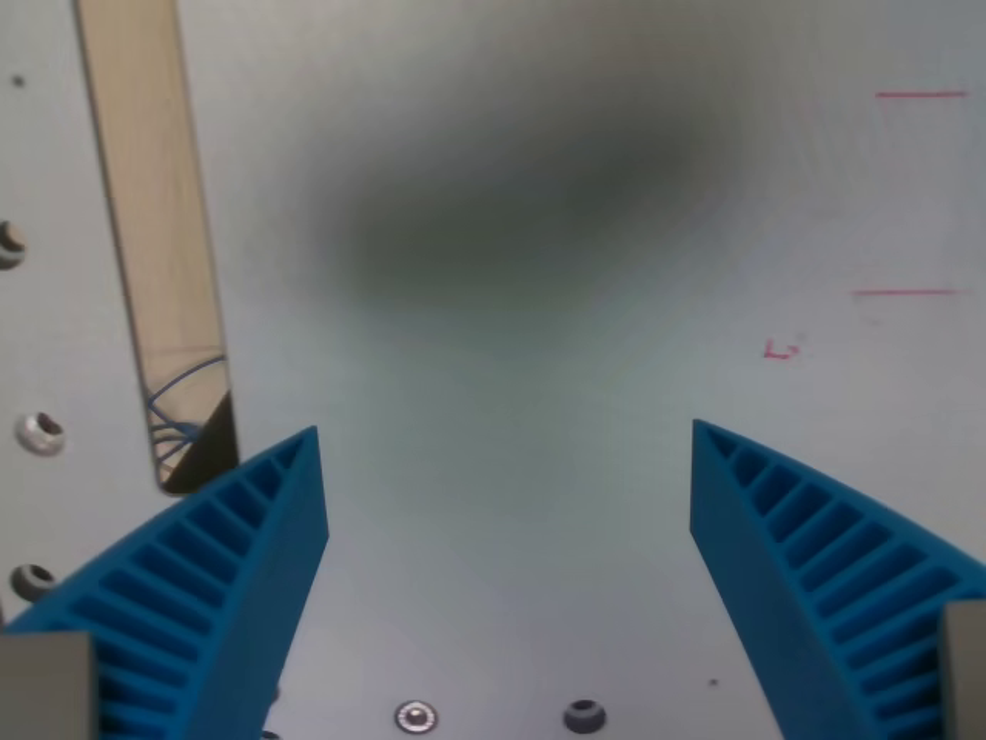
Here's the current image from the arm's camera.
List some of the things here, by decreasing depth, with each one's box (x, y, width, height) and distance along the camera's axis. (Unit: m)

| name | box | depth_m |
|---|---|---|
| metal screw | [15, 413, 50, 43] | 0.344 |
| blue wire | [146, 355, 79, 111] | 0.344 |

